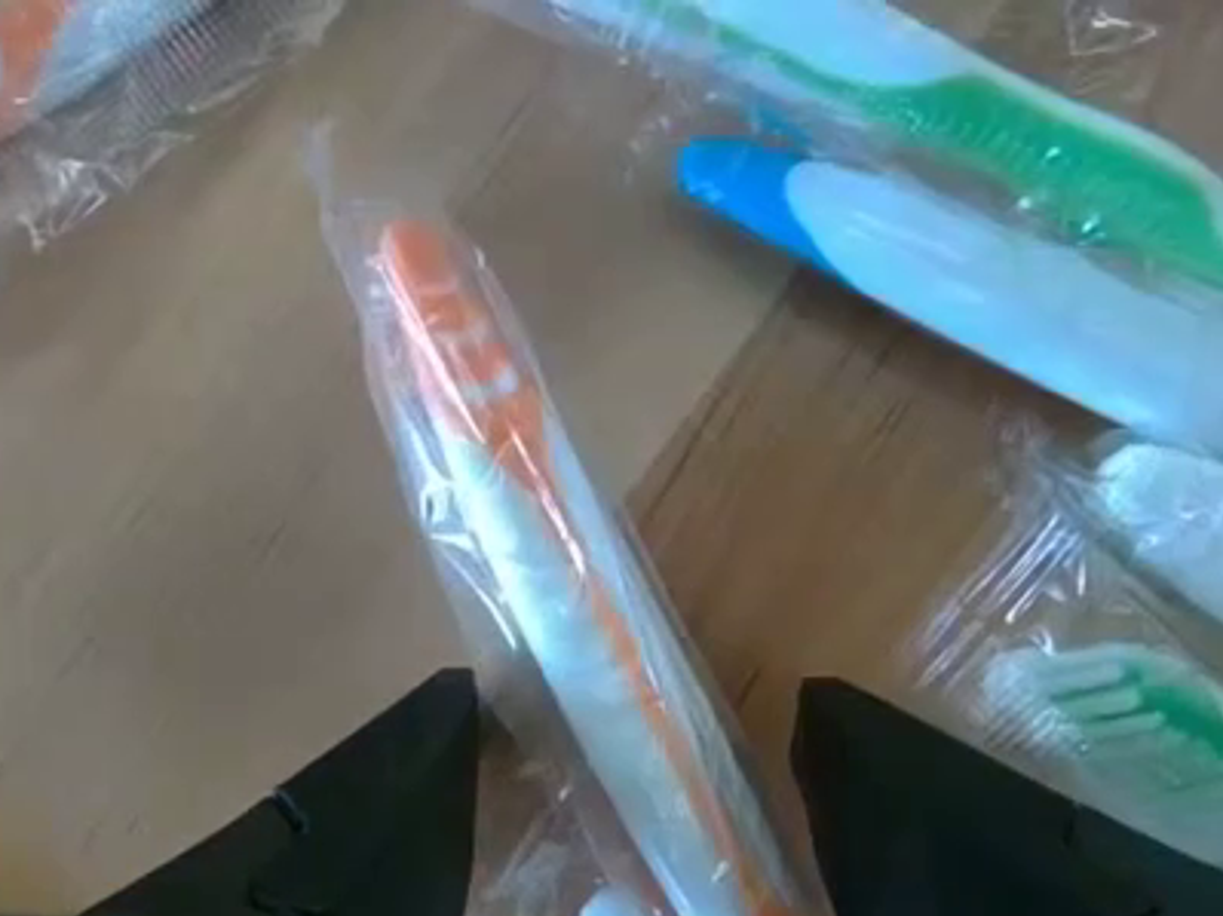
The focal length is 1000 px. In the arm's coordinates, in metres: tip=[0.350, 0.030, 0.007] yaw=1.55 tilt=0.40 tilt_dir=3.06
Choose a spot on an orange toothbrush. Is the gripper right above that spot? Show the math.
Orange toothbrush: at (590, 663)
Going straight down, the gripper lands at: (640, 732)
Gap right in the picture ≈ -0.006 m
Gap up in the picture ≈ 0.008 m
Picture right, in the arm's axes = (cos(yaw), sin(yaw)) = (cos(1.55), sin(1.55)) = (0.021, 1.000)
Picture up, in the arm's axes = (-sin(yaw), cos(yaw)) = (-1.000, 0.021)
Move = gap right * picture right + gap up * picture up = -0.006 * (0.021, 1.000) + 0.008 * (-1.000, 0.021) = (-0.008, -0.006) m
New position = tip + move = (0.350, 0.030) + (-0.008, -0.006) = (0.342, 0.024) m
Distance to move = sqrt((-0.008)^2 + (-0.006)^2) = 0.010 m
Lined up (within 0.02 m)? 0.010 < 0.02, so yes
